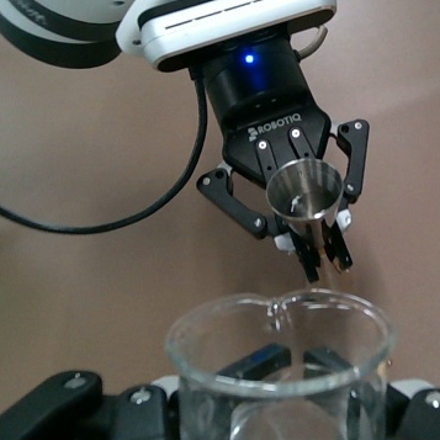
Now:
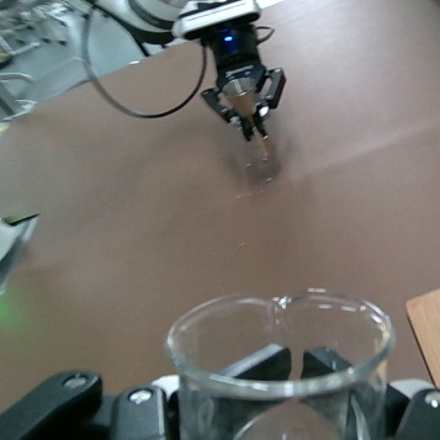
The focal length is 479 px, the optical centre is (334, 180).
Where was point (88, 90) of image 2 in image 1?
hidden
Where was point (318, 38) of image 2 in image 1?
out of view
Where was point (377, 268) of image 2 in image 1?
[424, 256]
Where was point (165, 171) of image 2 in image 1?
[140, 118]
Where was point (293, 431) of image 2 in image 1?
moved
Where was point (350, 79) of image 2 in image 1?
[367, 14]
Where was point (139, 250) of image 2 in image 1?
[110, 218]
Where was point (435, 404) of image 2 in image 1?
on the gripper
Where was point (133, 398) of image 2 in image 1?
on the gripper
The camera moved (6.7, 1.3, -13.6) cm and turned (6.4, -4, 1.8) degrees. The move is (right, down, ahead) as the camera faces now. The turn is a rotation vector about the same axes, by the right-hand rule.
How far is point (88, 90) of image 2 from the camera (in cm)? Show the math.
Same point in image 1: hidden, so can't triangulate
Estimated depth: about 130.8 cm
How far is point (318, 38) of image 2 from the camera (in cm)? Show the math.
Same point in image 1: out of view, so can't triangulate
Estimated depth: about 107.0 cm
